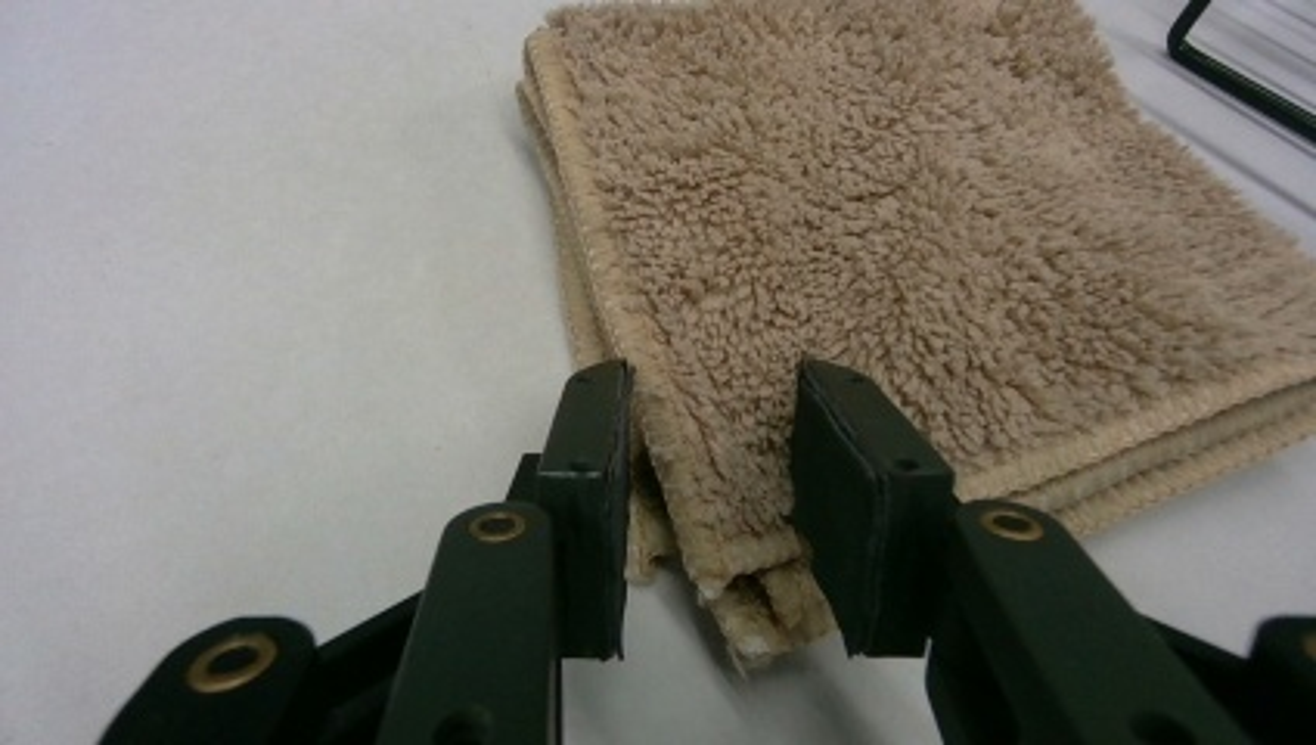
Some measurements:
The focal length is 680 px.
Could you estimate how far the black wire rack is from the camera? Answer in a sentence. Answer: The black wire rack lies at roughly 17.9 centimeters from the camera.
